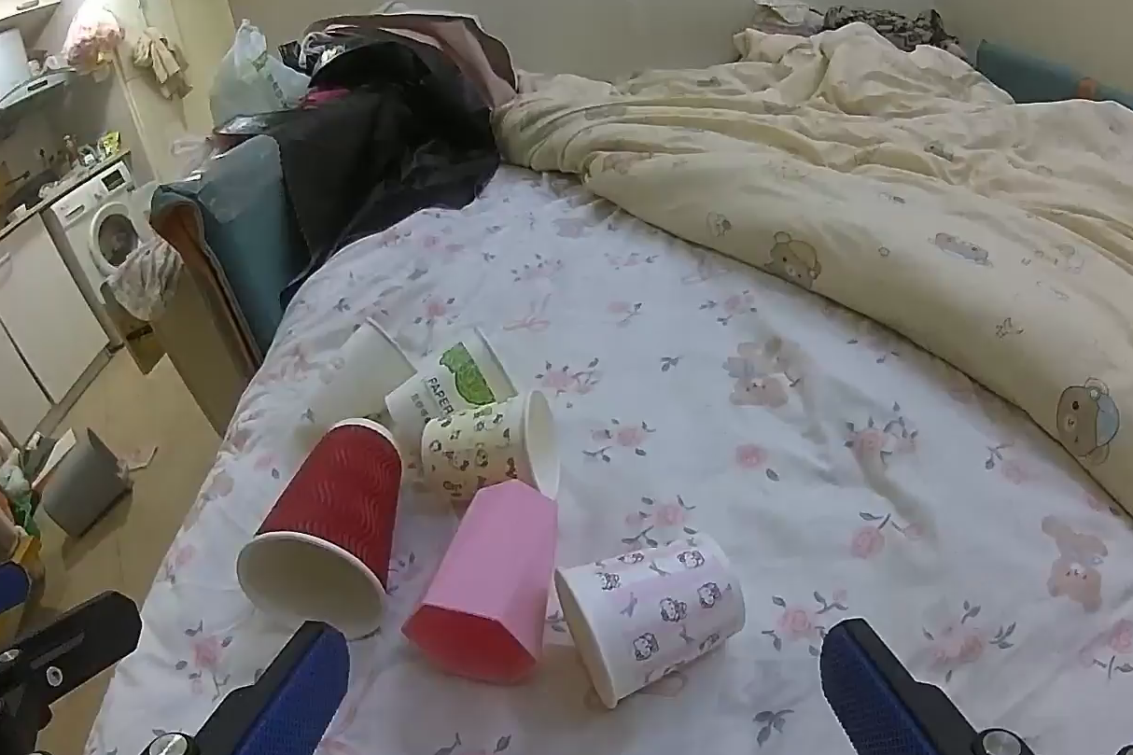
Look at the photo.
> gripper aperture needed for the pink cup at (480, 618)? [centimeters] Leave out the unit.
5.6
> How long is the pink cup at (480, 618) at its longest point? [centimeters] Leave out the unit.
10.7
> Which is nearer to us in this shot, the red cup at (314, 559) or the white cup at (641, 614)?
white cup
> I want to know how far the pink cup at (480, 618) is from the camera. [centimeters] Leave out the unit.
24.5
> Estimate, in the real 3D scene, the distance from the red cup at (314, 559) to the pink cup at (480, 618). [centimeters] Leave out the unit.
10.0
